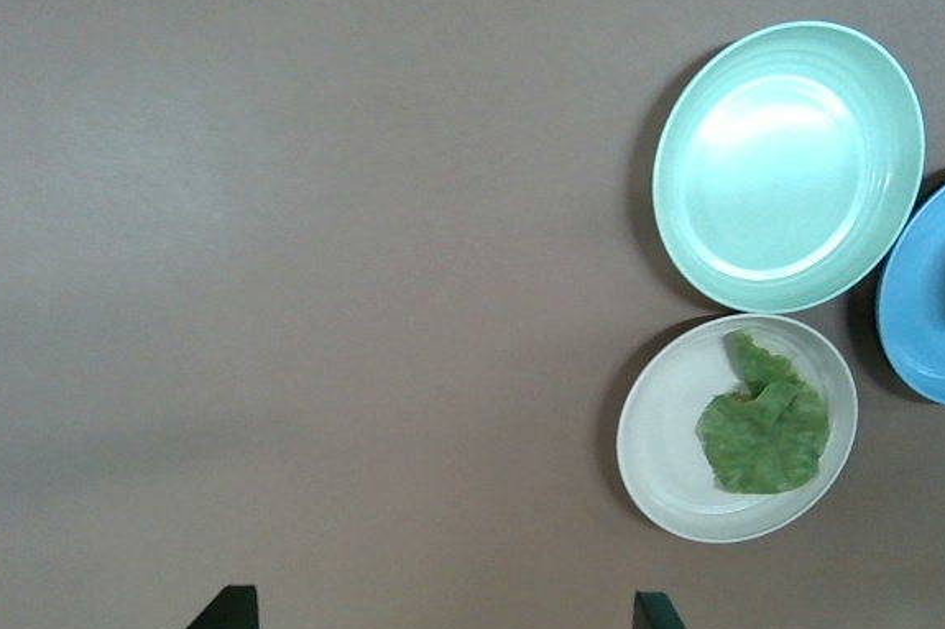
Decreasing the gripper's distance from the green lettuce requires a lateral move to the right.
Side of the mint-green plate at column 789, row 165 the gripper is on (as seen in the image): left
